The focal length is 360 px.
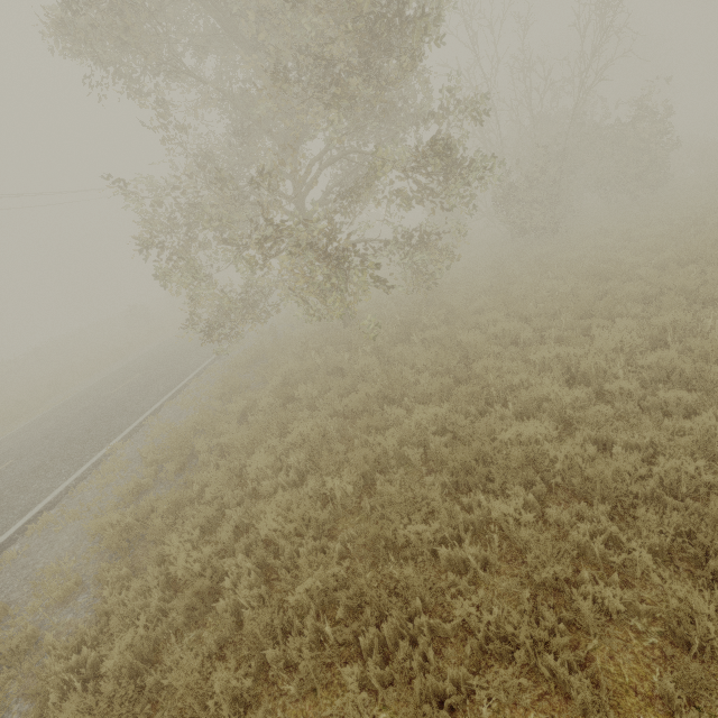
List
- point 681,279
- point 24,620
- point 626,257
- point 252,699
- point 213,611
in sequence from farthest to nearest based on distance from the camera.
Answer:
point 626,257 → point 681,279 → point 24,620 → point 213,611 → point 252,699

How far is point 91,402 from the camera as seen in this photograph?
1409 cm

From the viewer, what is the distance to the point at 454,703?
3117 mm

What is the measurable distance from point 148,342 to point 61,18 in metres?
19.2

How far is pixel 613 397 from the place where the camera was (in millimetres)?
5969

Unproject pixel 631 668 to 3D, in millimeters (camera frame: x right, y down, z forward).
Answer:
(2346, 2665, 3096)

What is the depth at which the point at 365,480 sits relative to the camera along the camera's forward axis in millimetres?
6074

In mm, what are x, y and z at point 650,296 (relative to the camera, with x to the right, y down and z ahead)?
(7381, -1579, 9102)

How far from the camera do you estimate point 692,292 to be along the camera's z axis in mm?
8031

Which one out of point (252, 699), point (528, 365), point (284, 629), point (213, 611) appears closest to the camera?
point (252, 699)

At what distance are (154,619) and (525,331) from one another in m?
9.01

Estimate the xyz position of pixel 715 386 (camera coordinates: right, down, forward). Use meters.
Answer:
(5.39, 0.42, 5.43)

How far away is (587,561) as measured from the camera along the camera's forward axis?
3977 mm

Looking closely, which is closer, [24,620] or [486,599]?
[486,599]

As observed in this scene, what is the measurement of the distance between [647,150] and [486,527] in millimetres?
21216

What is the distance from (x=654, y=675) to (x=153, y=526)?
6542 mm

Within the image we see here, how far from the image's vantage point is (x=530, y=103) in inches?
613

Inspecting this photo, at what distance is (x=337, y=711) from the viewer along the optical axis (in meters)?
3.16

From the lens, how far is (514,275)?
43.0 feet

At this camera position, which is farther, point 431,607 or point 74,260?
point 74,260

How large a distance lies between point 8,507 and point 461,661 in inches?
402

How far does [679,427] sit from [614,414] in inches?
40.8

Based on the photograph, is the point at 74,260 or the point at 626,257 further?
the point at 74,260
